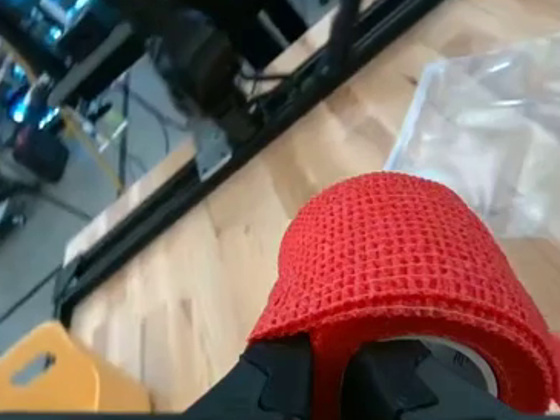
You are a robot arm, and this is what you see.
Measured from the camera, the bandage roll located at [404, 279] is 80 mm away.
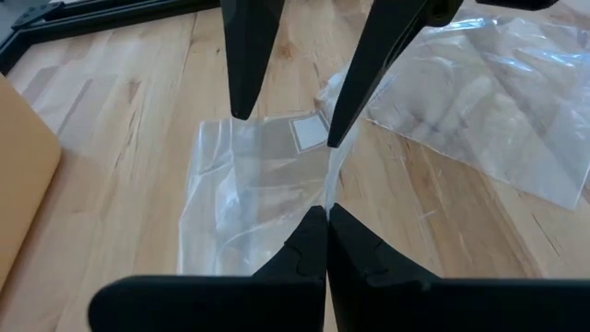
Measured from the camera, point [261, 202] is 228 mm away.
